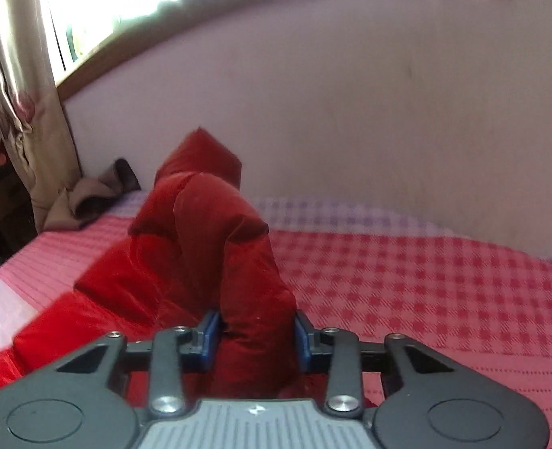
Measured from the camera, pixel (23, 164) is seven hundred fifteen millimetres away.
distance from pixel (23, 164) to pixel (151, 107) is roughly five hundred eighty-six millimetres
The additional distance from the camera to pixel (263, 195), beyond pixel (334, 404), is four hundred sixty-two millimetres.
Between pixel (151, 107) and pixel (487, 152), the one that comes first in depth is pixel (487, 152).
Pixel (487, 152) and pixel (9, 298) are eight hundred fifty-five millimetres apart.
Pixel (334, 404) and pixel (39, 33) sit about one thousand one hundred millimetres from each other.
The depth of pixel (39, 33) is five hundred seventy-one millimetres.
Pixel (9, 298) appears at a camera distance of four hundred thirty-six millimetres.
